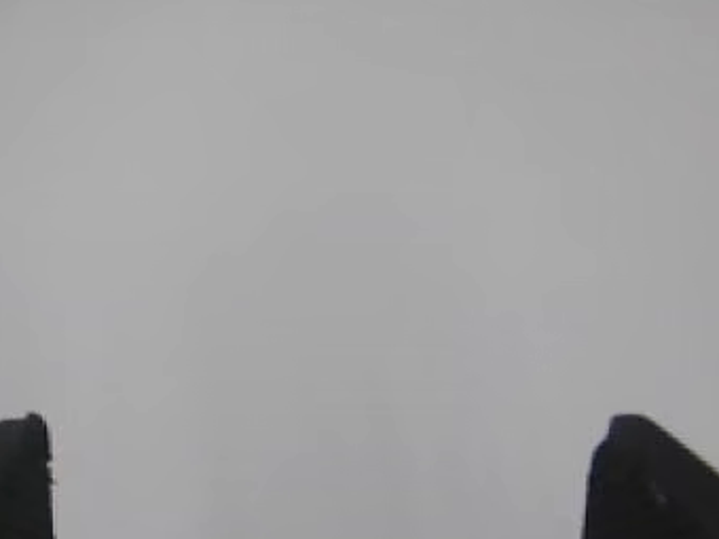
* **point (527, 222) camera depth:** 16.7 inches
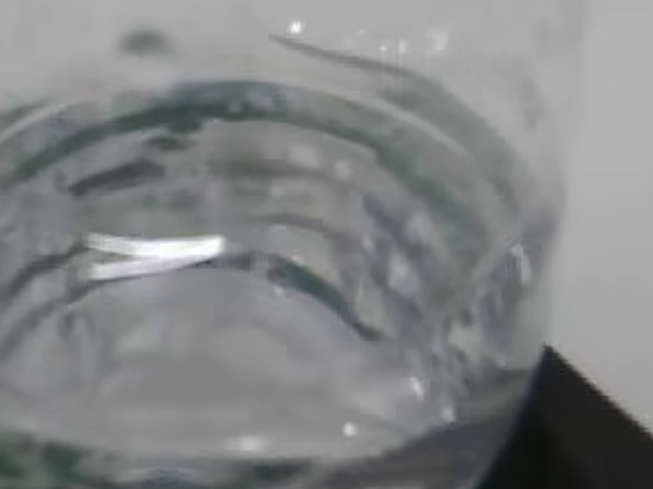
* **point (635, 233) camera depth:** 10.0 inches
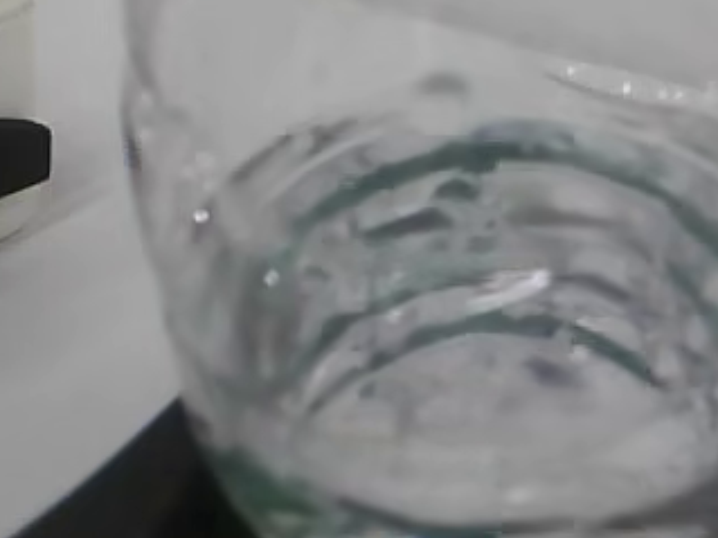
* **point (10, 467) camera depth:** 13.6 inches
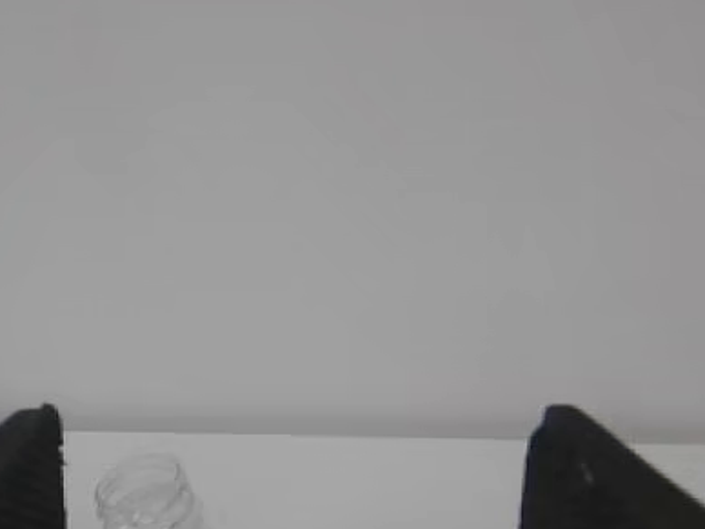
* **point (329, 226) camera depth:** 20.4 inches
